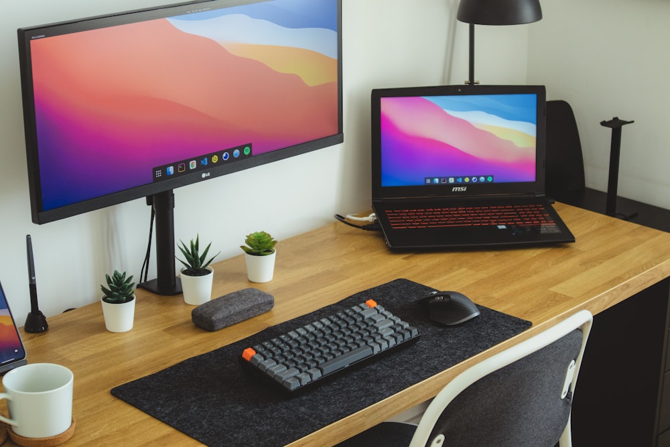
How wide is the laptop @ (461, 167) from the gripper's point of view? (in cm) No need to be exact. 36cm
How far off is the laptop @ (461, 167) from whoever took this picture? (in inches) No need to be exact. 106in
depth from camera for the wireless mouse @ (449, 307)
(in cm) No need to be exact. 223cm
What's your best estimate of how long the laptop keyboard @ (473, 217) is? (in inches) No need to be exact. 13in
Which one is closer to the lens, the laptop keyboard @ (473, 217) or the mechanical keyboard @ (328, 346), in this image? the mechanical keyboard
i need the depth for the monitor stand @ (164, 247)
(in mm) 2335mm
